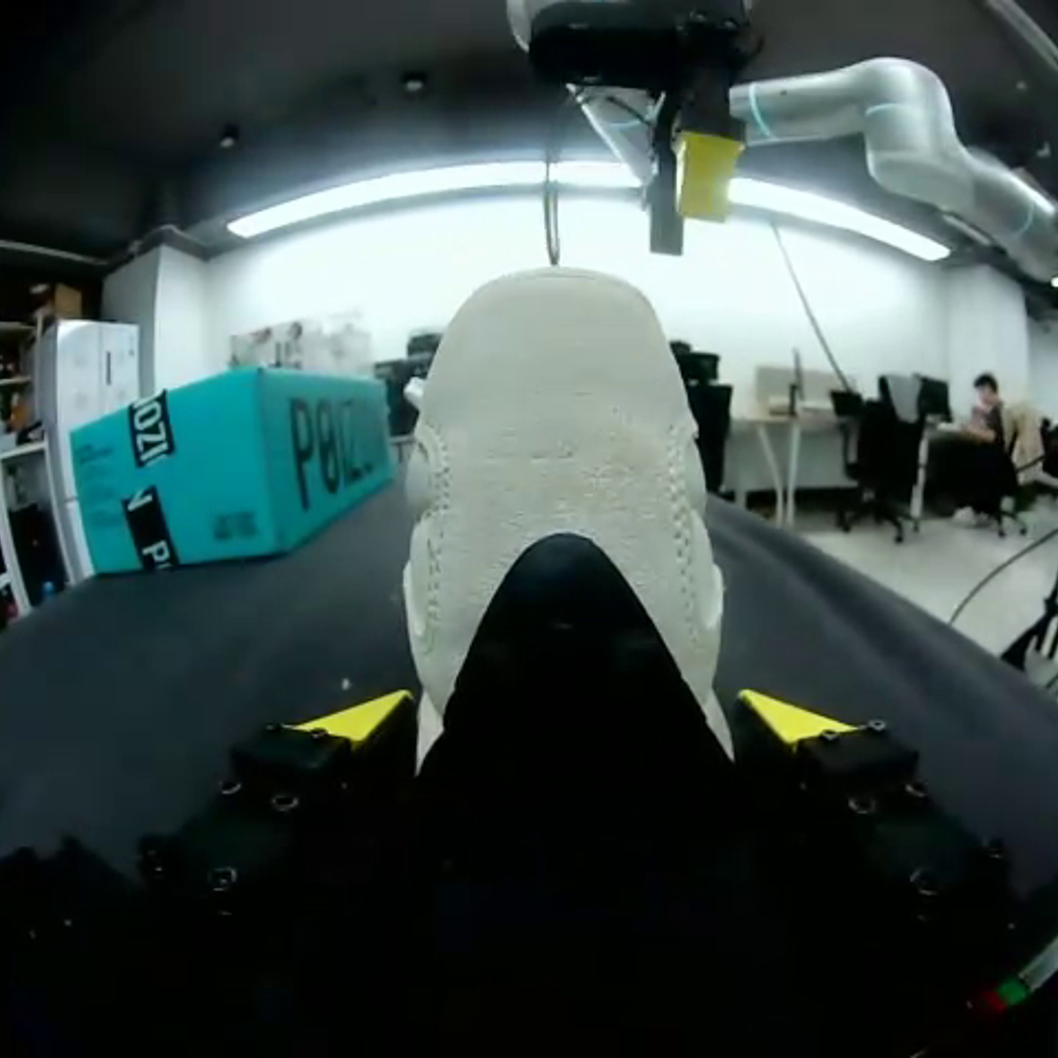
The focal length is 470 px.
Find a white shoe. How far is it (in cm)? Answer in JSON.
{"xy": [558, 428], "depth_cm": 8.2}
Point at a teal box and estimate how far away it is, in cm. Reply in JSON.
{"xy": [219, 468], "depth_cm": 29.6}
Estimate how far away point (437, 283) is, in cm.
279.4
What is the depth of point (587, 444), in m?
0.081
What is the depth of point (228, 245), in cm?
237.7
